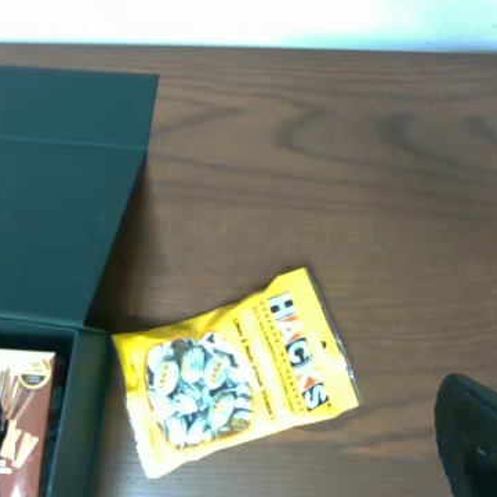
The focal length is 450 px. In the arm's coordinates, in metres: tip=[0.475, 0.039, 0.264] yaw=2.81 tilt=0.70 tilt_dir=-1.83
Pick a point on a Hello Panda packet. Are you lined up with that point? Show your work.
Hello Panda packet: pixel (238, 373)
Spot straight below the gripper: (234, 382)
Offset right in the image ≈ 0.002 m
Offset up in the image ≈ 0.007 m
Image right, in the arm's axes = (cos(yaw), sin(yaw)) = (cos(2.81), sin(2.81)) = (-0.946, 0.326)
Image up, in the arm's axes = (-sin(yaw), cos(yaw)) = (-0.326, -0.946)
Move = offset right × image right + offset up × image up = 0.002 × (-0.946, 0.326) + 0.007 × (-0.326, -0.946) = (-0.004, -0.006) m
New position = tip + move = (0.475, 0.039) + (-0.004, -0.006) = (0.471, 0.033) m
Length of the move = √((-0.004)² + (-0.006)²) = 0.007 m
Lined up (within 0.02 m)? 0.007 < 0.02, so yes
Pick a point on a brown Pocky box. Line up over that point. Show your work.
Brown Pocky box: pixel (17, 370)
Spot straight below the gripper: (234, 382)
Offset right in the image ≈ -0.165 m
Offset up in the image ≈ 0.008 m
Image right, in the arm's axes = (cos(yaw), sin(yaw)) = (cos(2.81), sin(2.81)) = (-0.946, 0.326)
Image up, in the arm's axes = (-sin(yaw), cos(yaw)) = (-0.326, -0.946)
Move = offset right × image right + offset up × image up = -0.165 × (-0.946, 0.326) + 0.008 × (-0.326, -0.946) = (0.153, -0.061) m
New position = tip + move = (0.475, 0.039) + (0.153, -0.061) = (0.628, -0.022) m
Length of the move = √(0.153² + (-0.061)²) = 0.165 m
Lined up already (within 0.02 m)? 0.165 ≥ 0.02, so no
